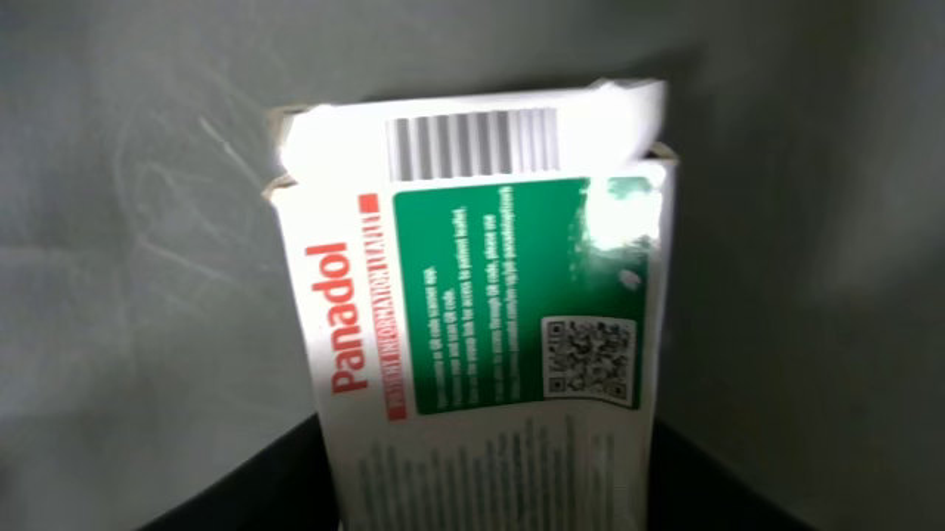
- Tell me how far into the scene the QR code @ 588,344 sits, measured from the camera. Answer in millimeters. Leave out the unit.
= 70
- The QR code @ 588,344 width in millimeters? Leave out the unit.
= 13
